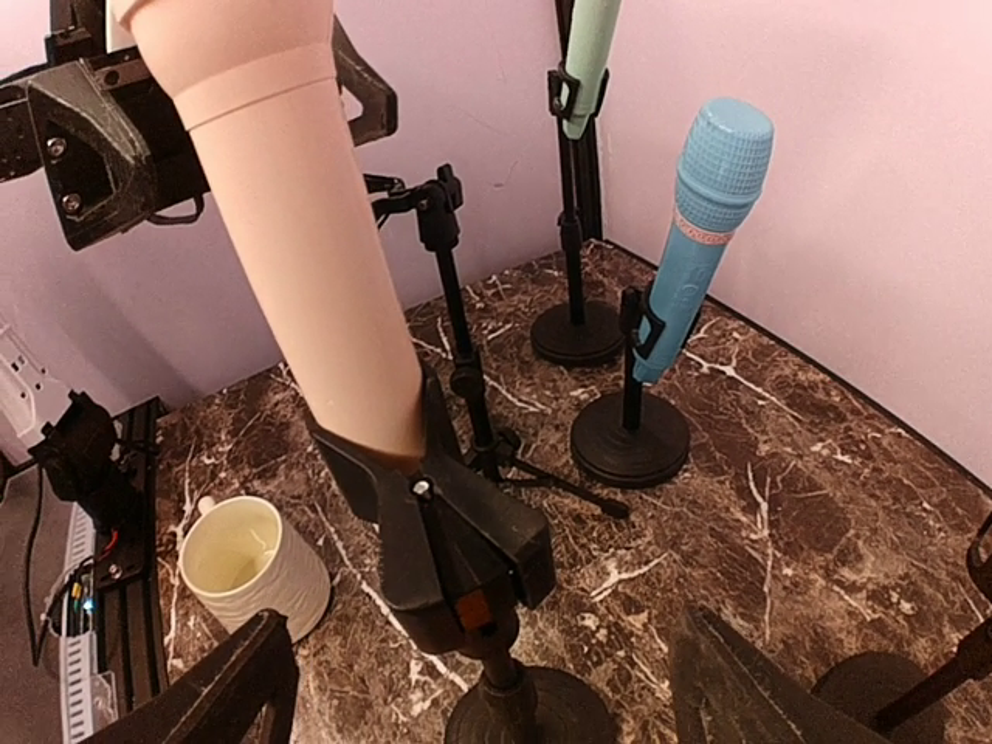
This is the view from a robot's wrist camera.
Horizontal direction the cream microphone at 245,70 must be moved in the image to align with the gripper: right.
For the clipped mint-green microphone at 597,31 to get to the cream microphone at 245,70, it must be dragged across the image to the left.
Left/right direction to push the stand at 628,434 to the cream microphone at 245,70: left.
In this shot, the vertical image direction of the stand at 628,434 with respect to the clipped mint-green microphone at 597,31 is down.
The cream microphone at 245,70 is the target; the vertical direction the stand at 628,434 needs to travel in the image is up.
